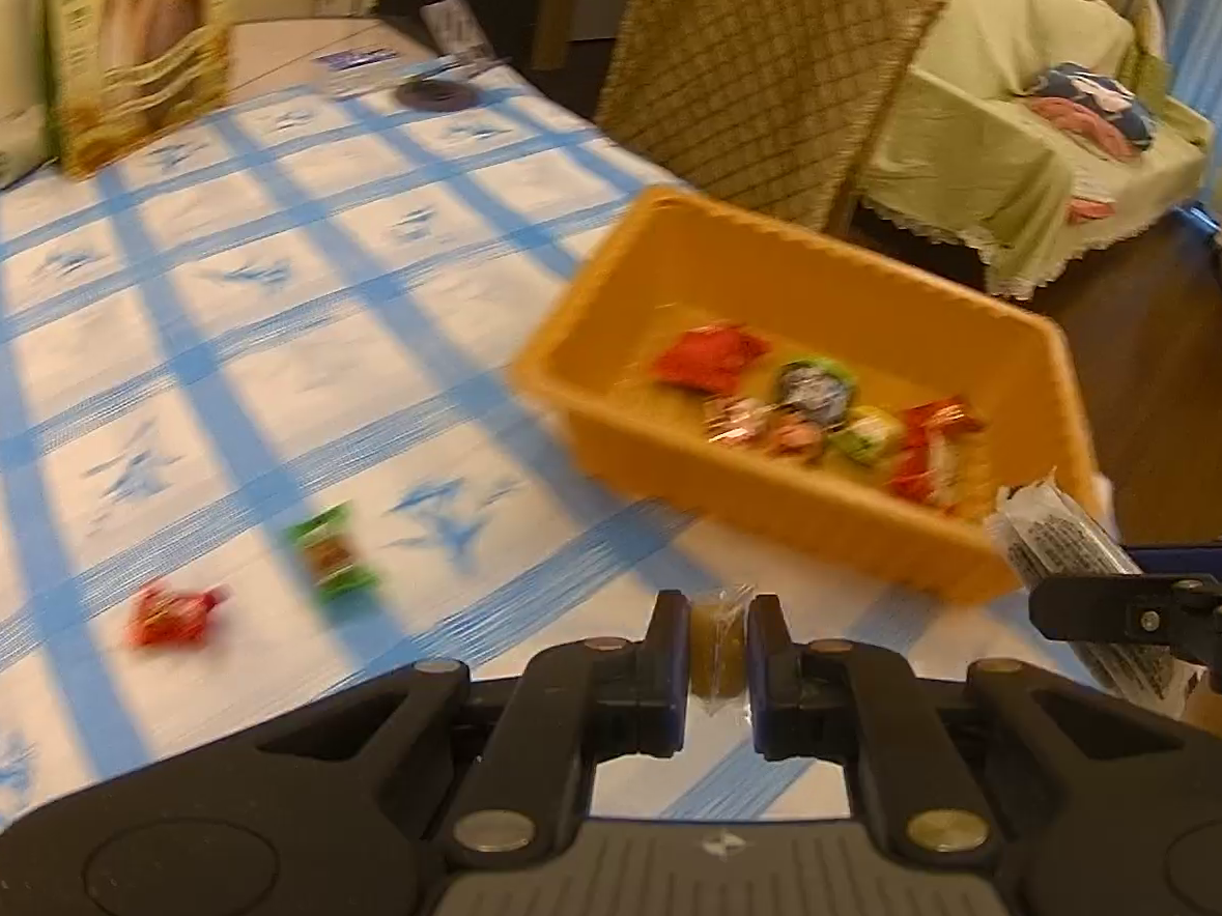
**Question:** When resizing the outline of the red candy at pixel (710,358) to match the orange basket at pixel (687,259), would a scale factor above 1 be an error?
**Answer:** No

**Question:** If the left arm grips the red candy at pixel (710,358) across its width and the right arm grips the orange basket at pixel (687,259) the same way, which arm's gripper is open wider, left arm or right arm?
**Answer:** Right arm

